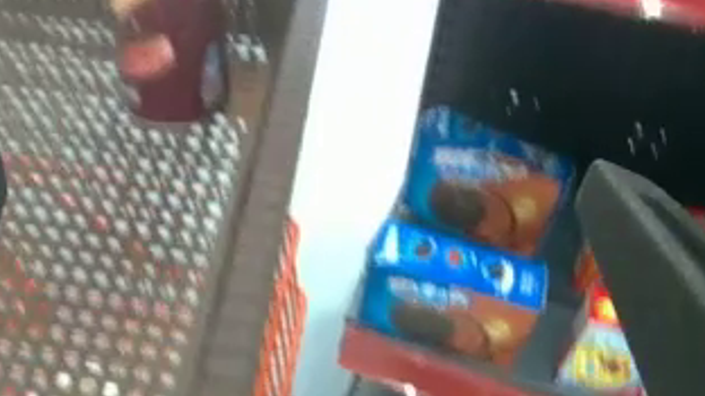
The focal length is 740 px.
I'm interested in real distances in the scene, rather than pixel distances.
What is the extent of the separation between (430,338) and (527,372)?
0.09 m

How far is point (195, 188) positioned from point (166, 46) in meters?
0.07

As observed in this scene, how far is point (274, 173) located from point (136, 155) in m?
0.14

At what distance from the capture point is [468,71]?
2.368 ft

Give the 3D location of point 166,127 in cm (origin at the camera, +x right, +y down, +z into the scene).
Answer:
(-10.4, -3.9, 40.2)

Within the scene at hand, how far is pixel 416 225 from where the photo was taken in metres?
0.77

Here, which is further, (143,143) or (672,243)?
(143,143)

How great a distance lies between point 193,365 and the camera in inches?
12.07

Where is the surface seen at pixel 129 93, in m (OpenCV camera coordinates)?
(-0.122, -0.057, 0.392)

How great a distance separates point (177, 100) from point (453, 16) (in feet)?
1.22

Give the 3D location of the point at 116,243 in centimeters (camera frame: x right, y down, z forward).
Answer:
(-11.6, 2.2, 34.9)

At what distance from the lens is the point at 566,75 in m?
0.69

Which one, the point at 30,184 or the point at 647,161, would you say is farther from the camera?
the point at 647,161

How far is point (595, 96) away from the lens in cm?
69.7

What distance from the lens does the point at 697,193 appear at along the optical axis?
28.60 inches

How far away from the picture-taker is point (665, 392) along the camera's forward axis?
0.11 meters

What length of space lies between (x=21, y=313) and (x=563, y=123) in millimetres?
546

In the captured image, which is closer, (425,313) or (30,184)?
(30,184)

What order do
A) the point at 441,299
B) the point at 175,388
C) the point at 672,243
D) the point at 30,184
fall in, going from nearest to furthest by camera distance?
the point at 672,243 → the point at 175,388 → the point at 30,184 → the point at 441,299

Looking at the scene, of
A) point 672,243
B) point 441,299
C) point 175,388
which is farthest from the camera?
point 441,299

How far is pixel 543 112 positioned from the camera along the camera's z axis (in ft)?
2.37

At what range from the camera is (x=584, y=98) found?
0.70 metres

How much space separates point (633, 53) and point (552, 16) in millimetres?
73
